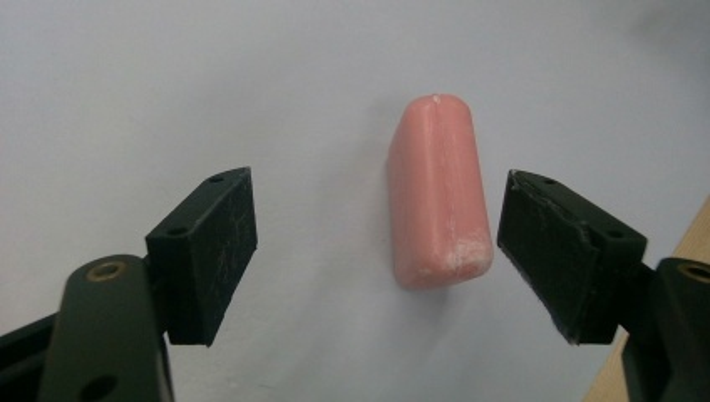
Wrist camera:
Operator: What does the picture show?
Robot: A pink, rounded block-like object sits on a pale surface between the two dark jaws of a gripper.
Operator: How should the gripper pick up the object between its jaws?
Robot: Center the jaws around it, then close them gently on its long sides.
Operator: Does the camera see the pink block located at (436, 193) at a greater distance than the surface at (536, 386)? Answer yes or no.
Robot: No.
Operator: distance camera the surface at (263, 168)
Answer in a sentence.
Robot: In this image, the depth of the surface at (263, 168) is roughly 0.194 metres.
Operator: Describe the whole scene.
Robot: A pink bar-shaped object with rounded edges and a whitish scuffed end rests on a plain, pale grey surface. The black jaws of a gripper are open on either side of it, with the right jaw closer to it than the left. A strip of light brown, wood-like material shows at the lower right edge.
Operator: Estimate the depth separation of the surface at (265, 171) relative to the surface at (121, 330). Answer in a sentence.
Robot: The extra depth of the surface at (265, 171) over the surface at (121, 330) is 0.137 metres.
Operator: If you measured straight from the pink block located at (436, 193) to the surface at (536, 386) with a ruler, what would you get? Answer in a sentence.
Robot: The pink block located at (436, 193) and the surface at (536, 386) are 0.108 metres apart.
